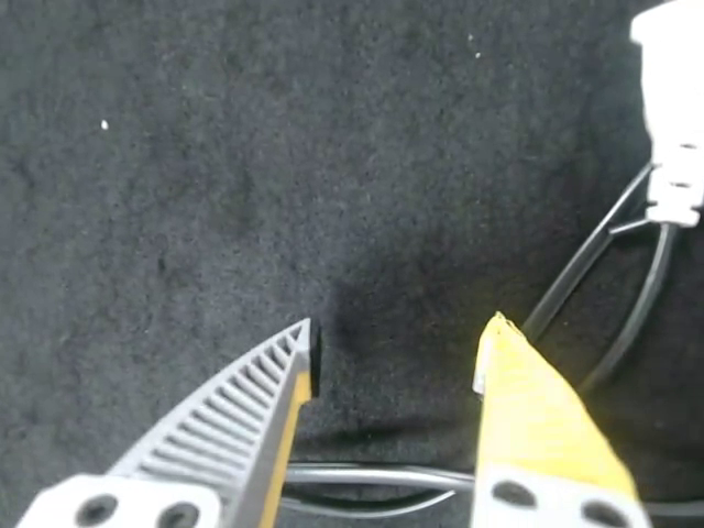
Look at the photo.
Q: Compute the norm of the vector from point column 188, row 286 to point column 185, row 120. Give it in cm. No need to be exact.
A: 4 cm.
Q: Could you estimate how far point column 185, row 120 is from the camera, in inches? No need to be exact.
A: 5 in.
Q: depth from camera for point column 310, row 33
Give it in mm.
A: 119 mm.
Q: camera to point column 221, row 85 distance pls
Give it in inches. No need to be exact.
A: 5 in.
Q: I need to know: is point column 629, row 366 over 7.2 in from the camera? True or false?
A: False.
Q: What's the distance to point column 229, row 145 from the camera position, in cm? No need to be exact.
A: 13 cm.
